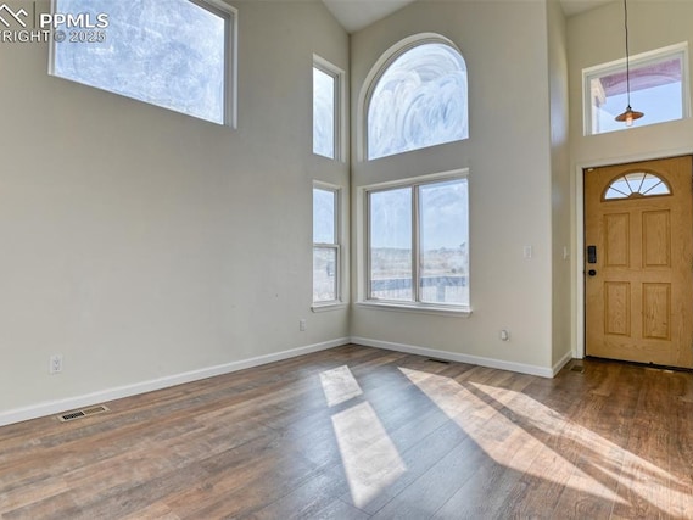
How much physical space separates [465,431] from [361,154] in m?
3.66

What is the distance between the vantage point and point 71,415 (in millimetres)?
2733

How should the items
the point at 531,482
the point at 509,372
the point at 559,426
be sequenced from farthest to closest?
the point at 509,372 > the point at 559,426 > the point at 531,482

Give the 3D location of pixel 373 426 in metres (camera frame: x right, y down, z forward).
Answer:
(0.17, 1.09, 2.56)

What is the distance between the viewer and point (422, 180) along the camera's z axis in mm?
4603

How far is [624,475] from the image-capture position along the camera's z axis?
1.98 m

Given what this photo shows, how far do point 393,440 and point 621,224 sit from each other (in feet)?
11.5

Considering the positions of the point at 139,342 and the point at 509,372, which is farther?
the point at 509,372

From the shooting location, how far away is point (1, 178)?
8.40 ft

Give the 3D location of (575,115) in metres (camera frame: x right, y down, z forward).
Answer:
(2.54, -1.61, 4.36)

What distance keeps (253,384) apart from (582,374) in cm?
307

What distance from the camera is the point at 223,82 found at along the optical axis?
153 inches

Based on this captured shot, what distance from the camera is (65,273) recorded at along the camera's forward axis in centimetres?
282

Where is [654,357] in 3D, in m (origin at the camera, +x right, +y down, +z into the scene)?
(3.13, 0.99, 4.00)

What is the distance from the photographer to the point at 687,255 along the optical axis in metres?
3.82

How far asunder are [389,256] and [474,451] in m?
2.96

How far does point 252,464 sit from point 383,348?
9.46 feet

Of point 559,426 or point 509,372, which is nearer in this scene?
point 559,426

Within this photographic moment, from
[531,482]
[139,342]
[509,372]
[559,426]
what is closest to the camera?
[531,482]

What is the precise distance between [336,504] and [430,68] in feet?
14.9

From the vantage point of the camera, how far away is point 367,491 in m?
1.84

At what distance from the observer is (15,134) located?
2.62 meters

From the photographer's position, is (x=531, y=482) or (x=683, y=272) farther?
(x=683, y=272)
